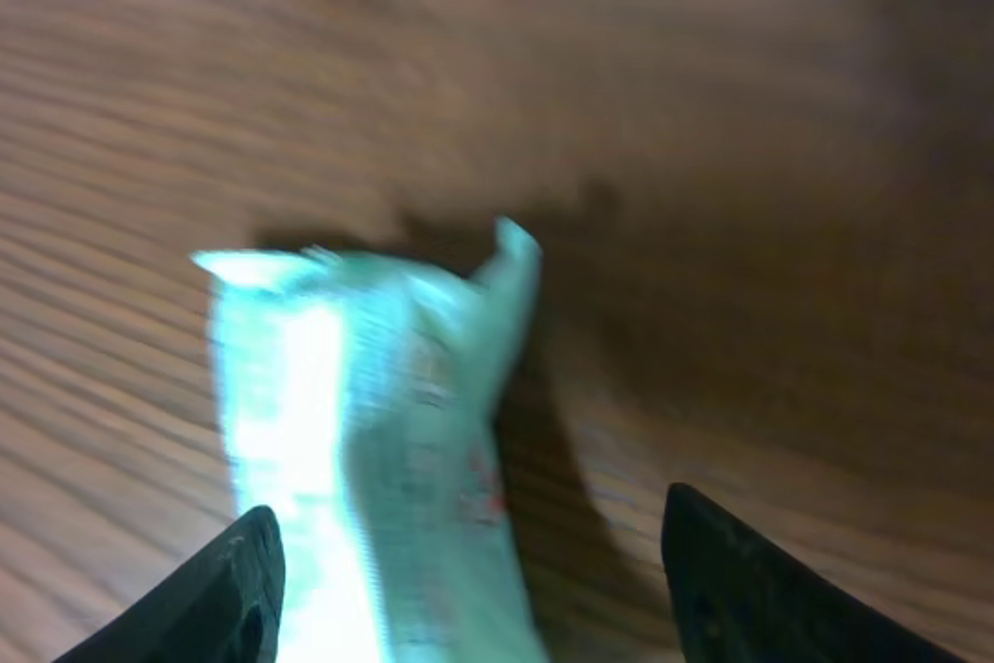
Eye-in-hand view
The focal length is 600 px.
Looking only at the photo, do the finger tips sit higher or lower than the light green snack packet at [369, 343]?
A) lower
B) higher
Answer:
A
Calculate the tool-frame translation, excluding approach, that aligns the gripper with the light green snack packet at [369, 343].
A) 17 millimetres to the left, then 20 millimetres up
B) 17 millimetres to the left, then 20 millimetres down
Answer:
A
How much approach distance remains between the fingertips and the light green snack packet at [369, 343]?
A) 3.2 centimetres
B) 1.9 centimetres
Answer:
A
